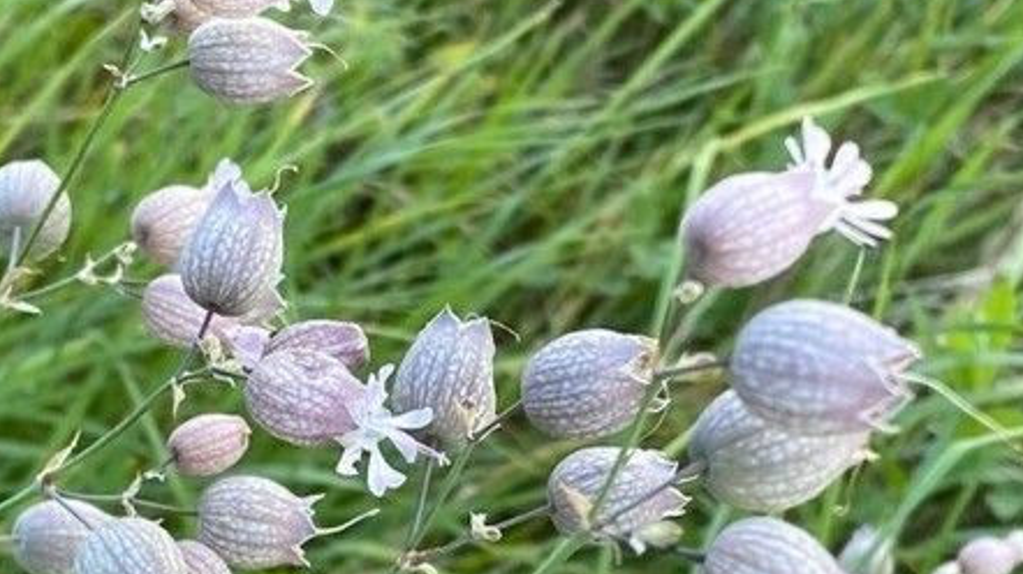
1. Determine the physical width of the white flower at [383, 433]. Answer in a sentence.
The white flower at [383, 433] is approximately 13mm in width.
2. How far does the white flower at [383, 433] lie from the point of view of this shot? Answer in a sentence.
From the lens, the white flower at [383, 433] is about 282mm away.
